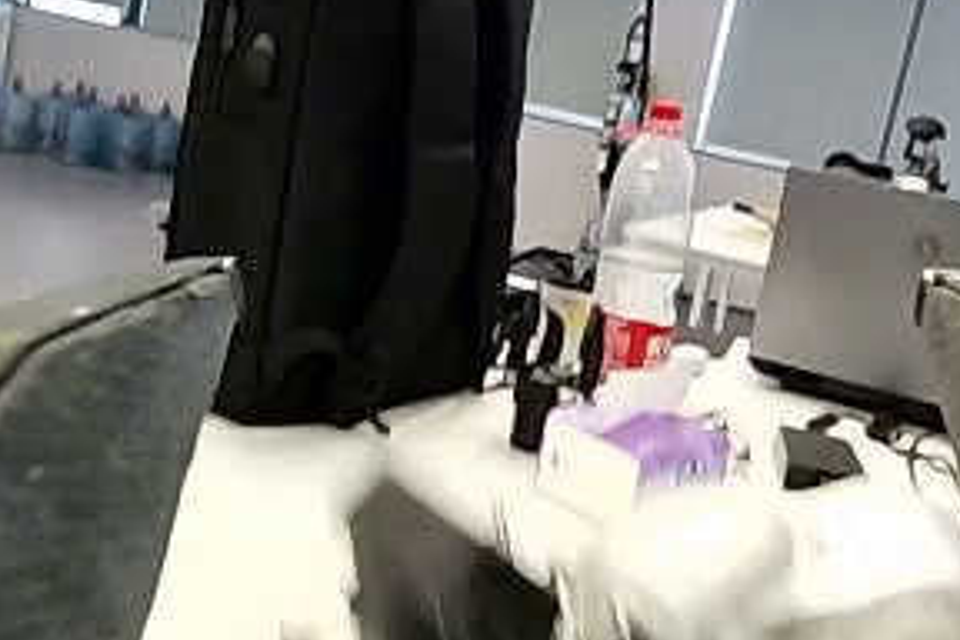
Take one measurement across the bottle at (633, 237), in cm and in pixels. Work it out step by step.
True span ≈ 7.8 cm
Opposite edges: (601, 234), (687, 243)
Apparent span = √((687 − 601)² + (243 − 234)²) = 86 px
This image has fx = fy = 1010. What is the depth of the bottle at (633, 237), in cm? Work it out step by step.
Depth = focal length × true span ÷ apparent span = 1010 × 7.8 ÷ 86 = 91.6 cm
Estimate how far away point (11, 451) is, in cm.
6.4
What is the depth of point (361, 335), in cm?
76.1
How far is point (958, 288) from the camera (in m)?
0.092
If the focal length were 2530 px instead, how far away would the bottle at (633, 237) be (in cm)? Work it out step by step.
Depth = focal length × true span ÷ apparent span = 2530 × 7.8 ÷ 86 = 229.5 cm
